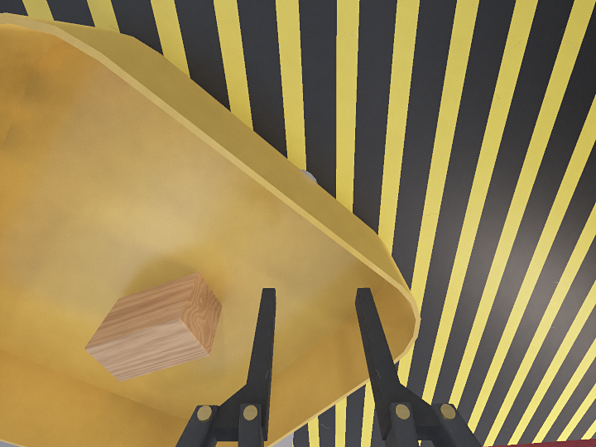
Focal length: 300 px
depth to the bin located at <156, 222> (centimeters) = 17
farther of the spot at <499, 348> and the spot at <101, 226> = spot at <499, 348>
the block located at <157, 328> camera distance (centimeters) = 16
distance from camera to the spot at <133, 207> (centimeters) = 17
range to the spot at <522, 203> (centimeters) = 18
